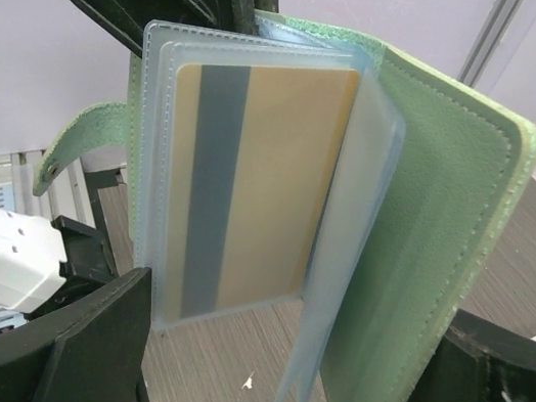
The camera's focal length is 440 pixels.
The side-to-side move that centers the gripper on the green cover at pixel (472, 143) is 3.9 cm right.
The depth of the green cover at pixel (472, 143) is 7.8 cm.
